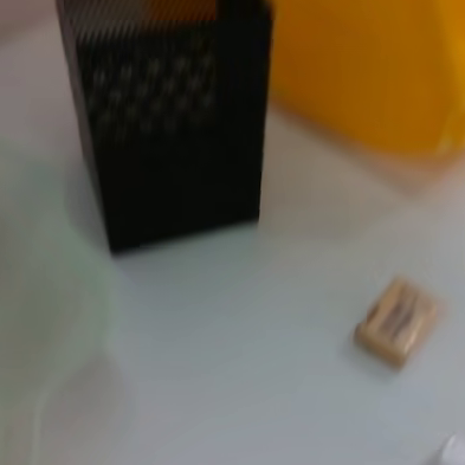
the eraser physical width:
0.023 metres
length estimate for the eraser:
0.034 metres
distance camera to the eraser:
0.284 metres
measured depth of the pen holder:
0.270 metres
